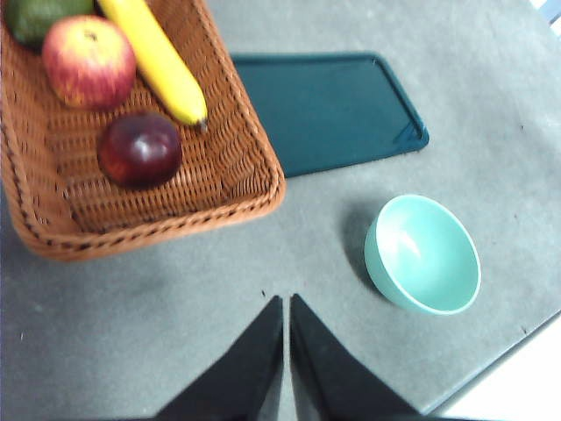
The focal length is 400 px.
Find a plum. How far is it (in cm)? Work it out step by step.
Location: (139, 149)
Edge pixels: (98, 160), (181, 141)
Size in pixels = √((181 - 98)² + (160 - 141)²) = 85 px
Actual size ≈ 6.3 cm
Depth = focal length · actual size / size in pixels = 400 · 6.3 / 85 = 29.6 cm
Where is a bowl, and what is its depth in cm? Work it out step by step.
Location: (424, 254)
Edge pixels: (364, 254), (478, 254)
Size in pixels = 478 - 364 = 114 px
Actual size ≈ 11.9 cm
Depth = focal length · actual size / size in pixels = 400 · 11.9 / 114 = 41.8 cm
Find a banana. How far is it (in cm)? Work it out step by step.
Location: (158, 56)
Edge pixels: (140, 71), (175, 49)
Size in pixels = √((175 - 140)² + (71 - 49)²) = 41 px
Actual size ≈ 3.9 cm
Depth = focal length · actual size / size in pixels = 400 · 3.9 / 41 = 38.0 cm
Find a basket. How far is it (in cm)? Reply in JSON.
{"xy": [254, 188], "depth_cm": 34.4}
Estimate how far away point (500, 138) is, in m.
0.621
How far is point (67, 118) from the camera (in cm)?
34.1
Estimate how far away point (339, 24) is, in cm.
58.0
